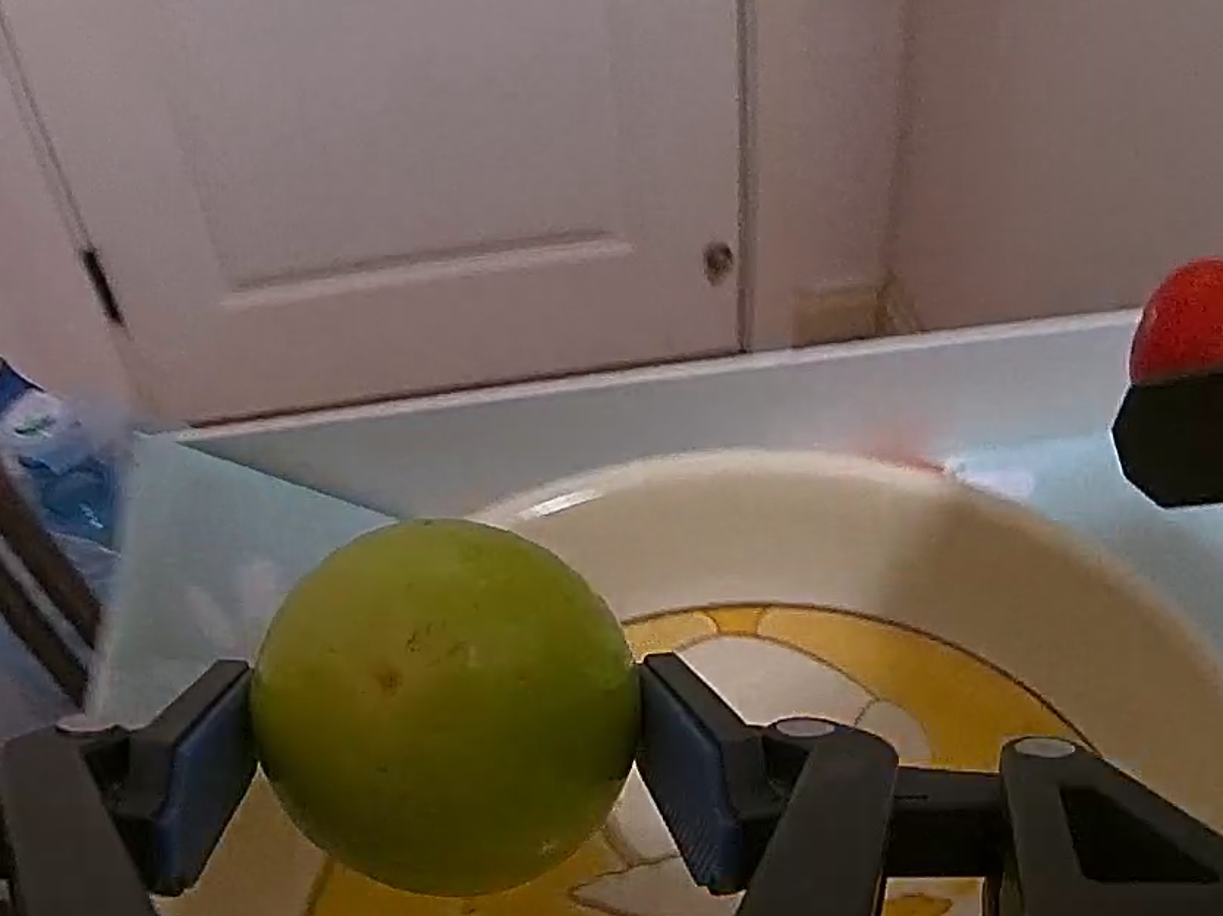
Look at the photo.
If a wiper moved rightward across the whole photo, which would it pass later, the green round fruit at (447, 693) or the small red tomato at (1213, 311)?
the small red tomato
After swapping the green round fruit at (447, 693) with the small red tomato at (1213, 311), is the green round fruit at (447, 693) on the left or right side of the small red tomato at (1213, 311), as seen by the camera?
right
